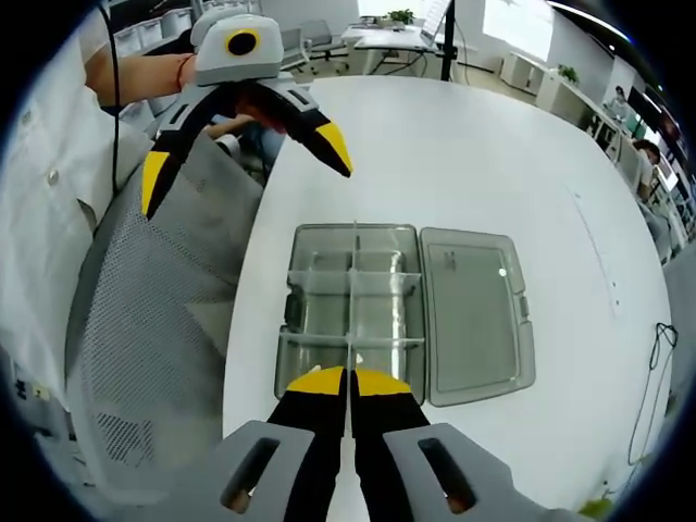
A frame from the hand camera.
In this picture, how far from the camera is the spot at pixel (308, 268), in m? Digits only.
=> 0.247
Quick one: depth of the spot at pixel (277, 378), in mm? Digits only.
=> 157
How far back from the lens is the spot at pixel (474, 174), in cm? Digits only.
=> 30.1
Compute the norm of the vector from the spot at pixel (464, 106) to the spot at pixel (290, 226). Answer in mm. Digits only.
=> 525
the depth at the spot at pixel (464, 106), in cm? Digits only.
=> 41.8
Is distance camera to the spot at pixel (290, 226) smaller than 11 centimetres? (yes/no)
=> No
